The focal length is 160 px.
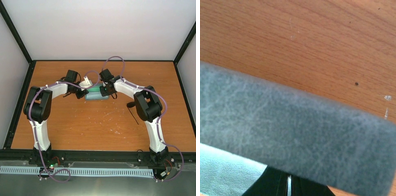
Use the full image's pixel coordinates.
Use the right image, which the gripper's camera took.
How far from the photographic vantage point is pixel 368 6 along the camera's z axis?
0.113m

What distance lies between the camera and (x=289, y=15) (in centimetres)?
11.3

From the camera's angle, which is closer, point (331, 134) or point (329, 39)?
point (331, 134)

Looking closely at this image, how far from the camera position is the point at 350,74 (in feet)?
0.375

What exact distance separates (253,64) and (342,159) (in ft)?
0.321

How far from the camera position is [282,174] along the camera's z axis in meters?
0.062

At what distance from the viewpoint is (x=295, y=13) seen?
11.3 centimetres

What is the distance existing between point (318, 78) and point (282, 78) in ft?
0.083

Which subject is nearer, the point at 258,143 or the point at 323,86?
the point at 258,143

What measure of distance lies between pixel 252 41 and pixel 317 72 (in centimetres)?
5.2

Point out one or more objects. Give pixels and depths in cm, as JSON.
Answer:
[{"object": "grey lid", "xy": [280, 130], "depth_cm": 3.3}]

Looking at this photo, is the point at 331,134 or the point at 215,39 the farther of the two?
the point at 215,39

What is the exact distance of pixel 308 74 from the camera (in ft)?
0.375

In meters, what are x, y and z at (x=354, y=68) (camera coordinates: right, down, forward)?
(0.040, -0.021, 0.114)

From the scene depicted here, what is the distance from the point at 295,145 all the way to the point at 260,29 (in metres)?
0.103

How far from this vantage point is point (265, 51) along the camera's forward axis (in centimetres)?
11.4

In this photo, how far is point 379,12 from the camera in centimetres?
11.3

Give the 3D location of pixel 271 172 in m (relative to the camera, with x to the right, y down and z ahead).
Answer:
(-0.011, 0.029, 0.062)
